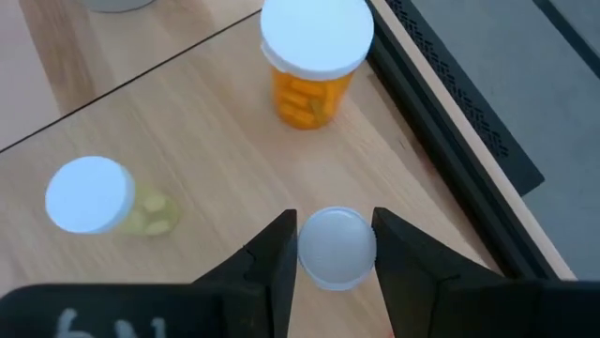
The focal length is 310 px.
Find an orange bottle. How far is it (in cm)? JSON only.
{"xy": [314, 66], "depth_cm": 11.5}
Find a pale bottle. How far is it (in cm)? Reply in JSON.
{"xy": [98, 199], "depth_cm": 10.2}
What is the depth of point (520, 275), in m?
0.193
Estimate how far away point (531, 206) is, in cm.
110.5
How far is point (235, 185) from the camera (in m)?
0.168
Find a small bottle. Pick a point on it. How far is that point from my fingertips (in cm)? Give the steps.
Where the fingertips would meet: at (332, 222), depth ≈ 10.9 cm
Small bottle: at (337, 246), depth ≈ 9.9 cm
Forward = object depth - fingertip depth = 9.9 - 10.9 = -1.0 cm
Right of the fingertips ≈ 0.1 cm
Down from the fingertips ≈ 0.6 cm
Distance = √(forward² + right² + down²) = √((-1.0)² + 0.1² + 0.6²) = 1.2 cm
